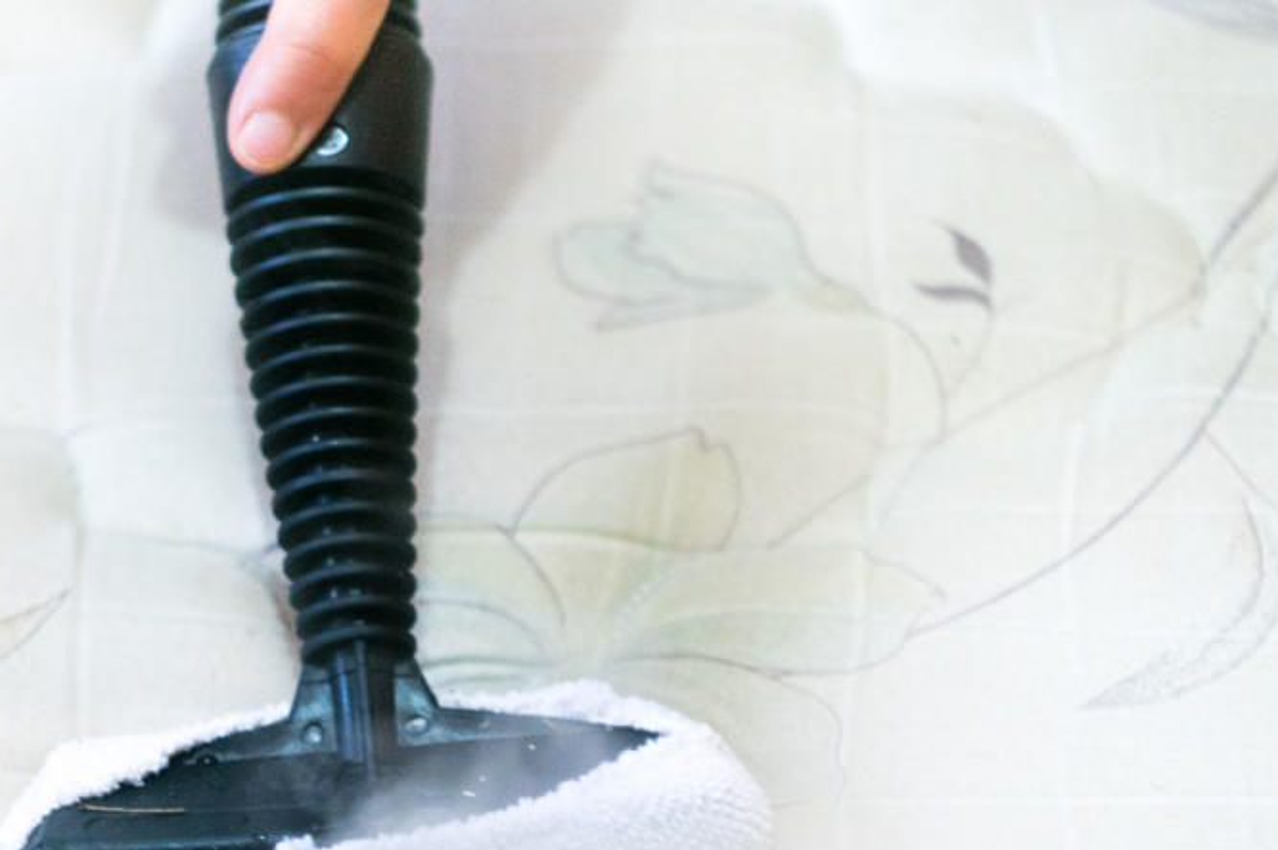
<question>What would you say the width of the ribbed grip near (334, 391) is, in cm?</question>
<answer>2.9 centimeters</answer>
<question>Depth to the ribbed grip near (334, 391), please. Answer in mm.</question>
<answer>490 millimeters</answer>
